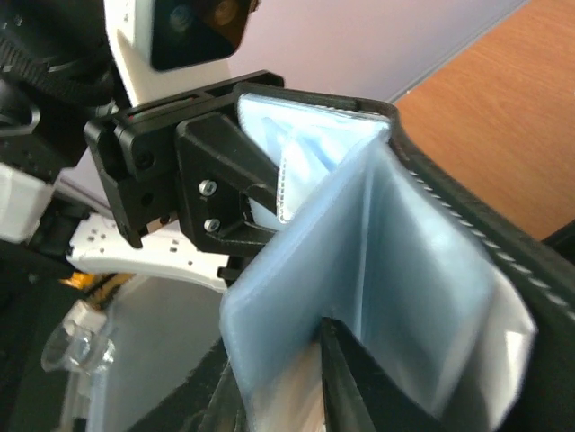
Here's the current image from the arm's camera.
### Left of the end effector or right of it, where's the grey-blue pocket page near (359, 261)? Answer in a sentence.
The lateral correction needed for the grey-blue pocket page near (359, 261) is to the right.

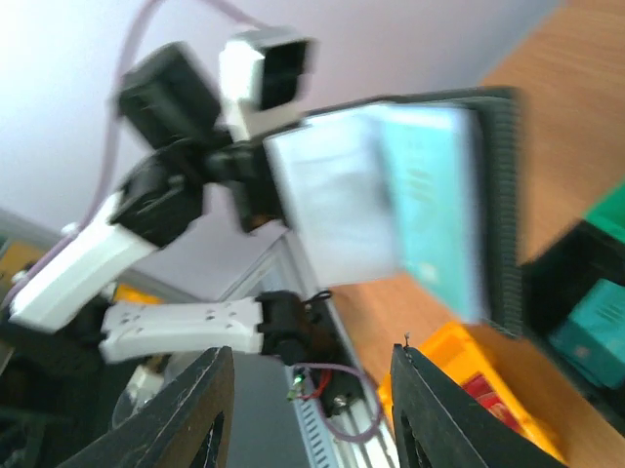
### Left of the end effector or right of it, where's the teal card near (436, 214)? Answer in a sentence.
The lateral correction needed for the teal card near (436, 214) is to the right.

